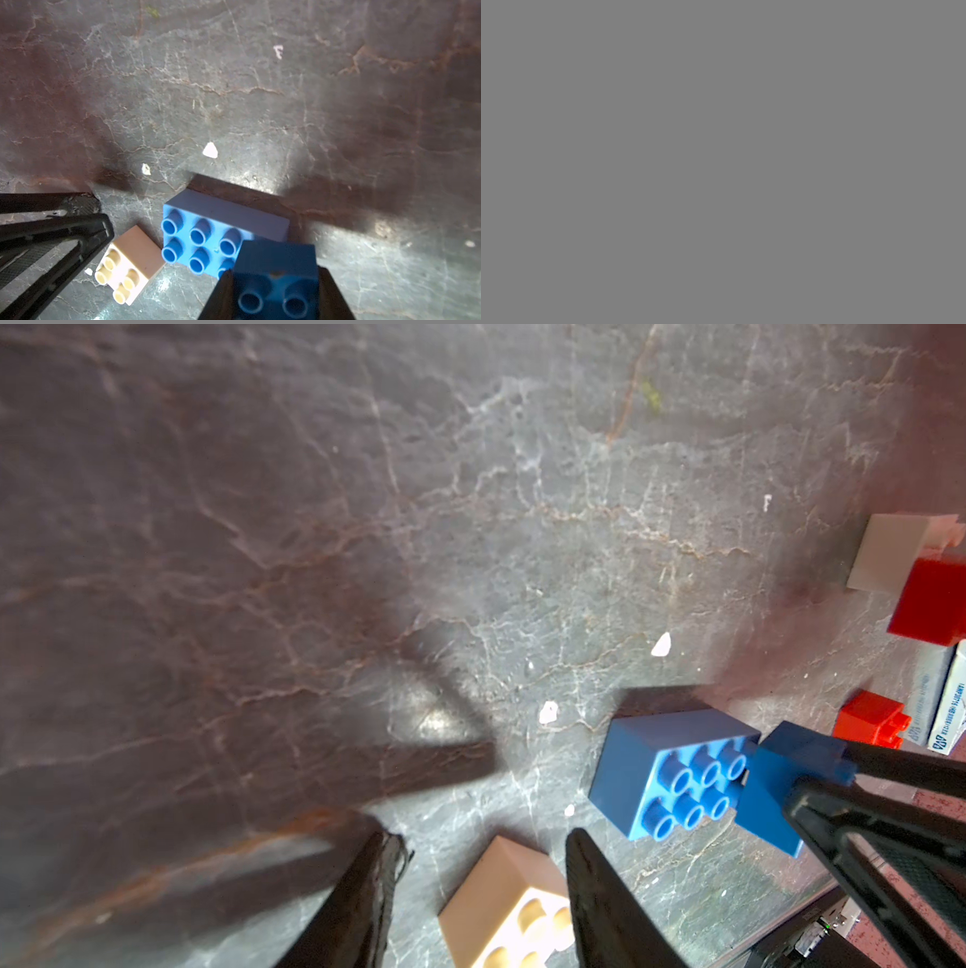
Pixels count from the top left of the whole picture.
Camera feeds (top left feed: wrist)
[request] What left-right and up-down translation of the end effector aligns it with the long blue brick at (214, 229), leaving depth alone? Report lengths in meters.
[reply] left by 0.028 m; up by 0.004 m
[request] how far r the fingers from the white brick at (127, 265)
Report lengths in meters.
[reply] approximately 0.100 m
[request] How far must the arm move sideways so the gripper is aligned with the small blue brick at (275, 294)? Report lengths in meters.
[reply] right by 0.002 m
